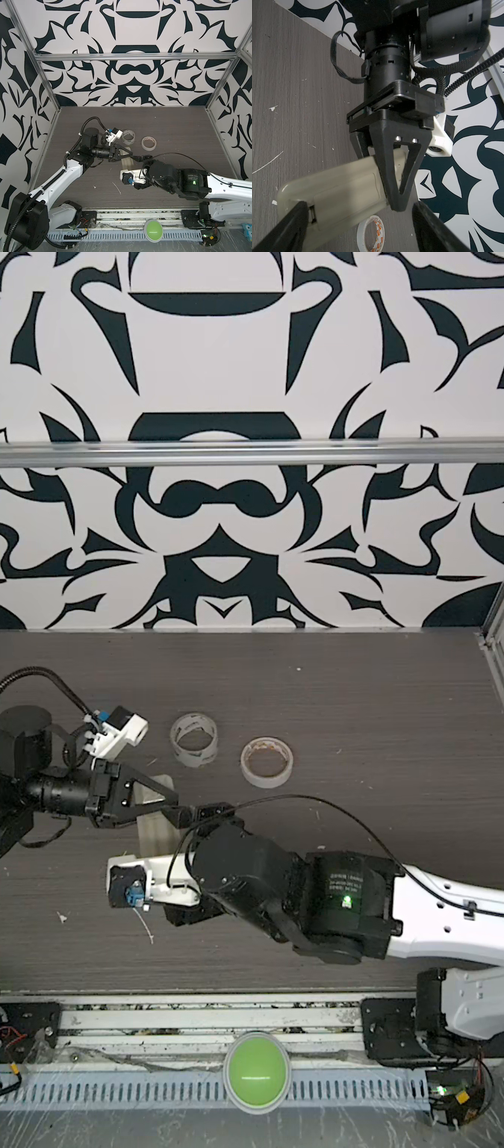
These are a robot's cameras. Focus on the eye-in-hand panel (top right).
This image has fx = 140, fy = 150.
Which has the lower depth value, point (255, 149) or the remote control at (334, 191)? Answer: the remote control at (334, 191)
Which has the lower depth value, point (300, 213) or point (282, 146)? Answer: point (300, 213)
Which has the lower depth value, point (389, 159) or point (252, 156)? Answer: point (389, 159)
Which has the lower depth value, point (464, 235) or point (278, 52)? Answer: point (278, 52)
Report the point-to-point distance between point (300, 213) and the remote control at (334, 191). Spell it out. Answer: four centimetres
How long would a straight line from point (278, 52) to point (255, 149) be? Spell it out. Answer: twenty-five centimetres
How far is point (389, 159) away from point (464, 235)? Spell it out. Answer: sixty-eight centimetres
